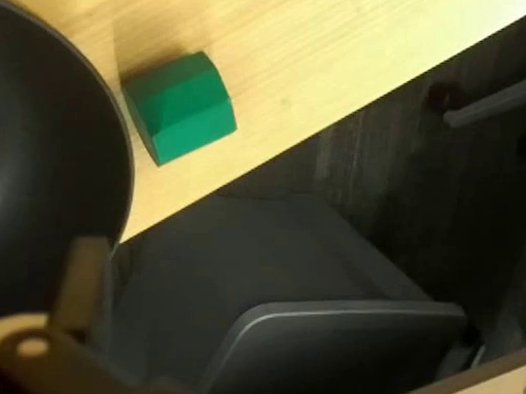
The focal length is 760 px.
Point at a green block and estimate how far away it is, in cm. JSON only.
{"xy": [181, 107], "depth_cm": 31.3}
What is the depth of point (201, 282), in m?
1.408
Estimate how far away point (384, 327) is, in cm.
140.7
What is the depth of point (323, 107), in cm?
38.8
